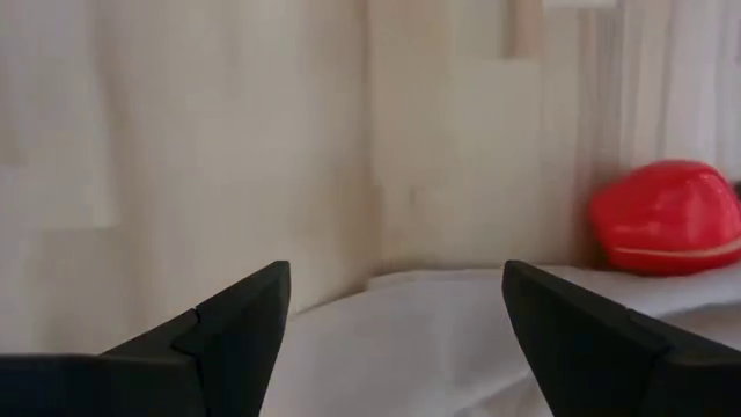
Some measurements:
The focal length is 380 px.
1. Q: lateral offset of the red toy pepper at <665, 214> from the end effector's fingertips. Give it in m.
0.135 m right, roughly.
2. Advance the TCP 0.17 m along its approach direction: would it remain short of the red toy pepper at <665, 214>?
No
